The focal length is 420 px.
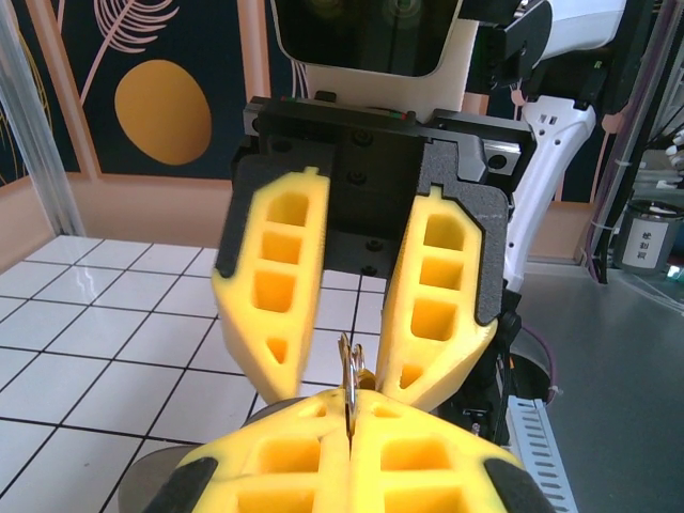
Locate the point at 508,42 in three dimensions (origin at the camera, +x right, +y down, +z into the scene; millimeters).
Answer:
(85, -109, 211)

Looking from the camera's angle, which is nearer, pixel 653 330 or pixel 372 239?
pixel 372 239

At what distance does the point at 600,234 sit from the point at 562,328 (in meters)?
0.21

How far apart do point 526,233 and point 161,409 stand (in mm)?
438

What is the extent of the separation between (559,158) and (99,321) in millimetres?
622

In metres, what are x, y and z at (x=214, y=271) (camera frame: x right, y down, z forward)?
(-0.033, 0.003, 0.109)

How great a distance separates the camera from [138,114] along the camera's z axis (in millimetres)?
749

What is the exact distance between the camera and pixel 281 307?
11.7 centimetres

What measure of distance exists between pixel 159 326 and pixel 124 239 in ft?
1.21

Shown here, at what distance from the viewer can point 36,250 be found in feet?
2.58

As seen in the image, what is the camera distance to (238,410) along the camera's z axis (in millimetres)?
475

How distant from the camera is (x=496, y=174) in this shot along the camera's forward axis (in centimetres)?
14.6

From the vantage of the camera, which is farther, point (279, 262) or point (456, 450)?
point (279, 262)

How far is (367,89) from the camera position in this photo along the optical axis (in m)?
0.14

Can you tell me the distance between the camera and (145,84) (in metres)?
0.72

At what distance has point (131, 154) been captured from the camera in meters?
0.79

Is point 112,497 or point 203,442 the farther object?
point 203,442
